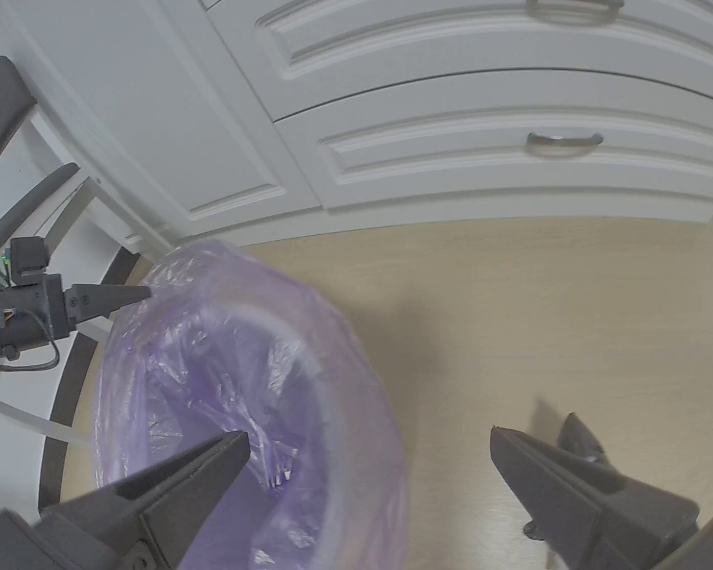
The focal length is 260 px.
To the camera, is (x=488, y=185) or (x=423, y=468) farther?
(x=488, y=185)

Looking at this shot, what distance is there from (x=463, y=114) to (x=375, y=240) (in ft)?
0.911

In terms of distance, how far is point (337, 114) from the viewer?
0.329 m

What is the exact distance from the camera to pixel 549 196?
1.209 ft

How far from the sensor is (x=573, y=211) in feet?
1.247

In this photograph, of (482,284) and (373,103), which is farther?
(482,284)

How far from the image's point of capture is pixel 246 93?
31.3 centimetres

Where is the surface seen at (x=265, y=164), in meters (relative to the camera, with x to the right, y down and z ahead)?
(-0.156, -0.207, 0.424)

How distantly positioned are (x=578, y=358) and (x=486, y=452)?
0.176 metres

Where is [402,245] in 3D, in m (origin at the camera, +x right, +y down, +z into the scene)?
(0.085, -0.073, 0.487)

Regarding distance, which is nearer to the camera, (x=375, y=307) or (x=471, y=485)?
(x=471, y=485)

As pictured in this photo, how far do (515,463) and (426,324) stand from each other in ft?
1.063

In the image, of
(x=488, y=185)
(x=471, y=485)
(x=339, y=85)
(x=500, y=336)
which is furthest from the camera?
(x=488, y=185)

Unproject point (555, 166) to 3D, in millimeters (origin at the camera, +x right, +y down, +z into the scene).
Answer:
(290, -179, 315)

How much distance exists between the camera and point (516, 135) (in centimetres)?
29.8

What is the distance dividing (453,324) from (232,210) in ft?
1.611

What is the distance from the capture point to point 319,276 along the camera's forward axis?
51.6 centimetres

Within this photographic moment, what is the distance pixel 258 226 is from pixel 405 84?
1.420 ft

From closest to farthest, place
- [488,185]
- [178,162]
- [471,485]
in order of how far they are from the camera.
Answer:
[471,485], [488,185], [178,162]

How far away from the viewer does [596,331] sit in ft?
0.937

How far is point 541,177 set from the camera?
0.339 metres

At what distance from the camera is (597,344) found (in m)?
0.277

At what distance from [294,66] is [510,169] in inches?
12.91
